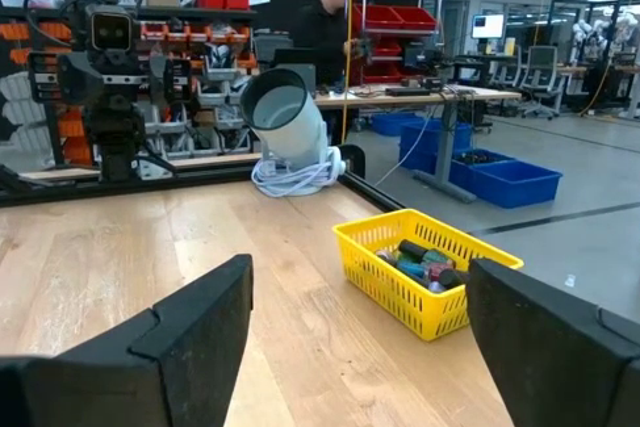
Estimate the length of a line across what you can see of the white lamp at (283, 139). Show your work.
Real size ≈ 20.0 cm
Edge pixels: (255, 77), (308, 193)
Apparent size = √((308 - 255)² + (193 - 77)²) = 128 px
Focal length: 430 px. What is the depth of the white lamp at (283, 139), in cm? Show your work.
Depth = focal length · real size / apparent size = 430 · 20.0 / 128 = 67.2 cm
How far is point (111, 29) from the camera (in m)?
0.513
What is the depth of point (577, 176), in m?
3.401
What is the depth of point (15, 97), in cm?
225.1
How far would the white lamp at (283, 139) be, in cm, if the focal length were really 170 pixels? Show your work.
Depth = focal length · real size / apparent size = 170 · 20.0 / 128 = 26.6 cm
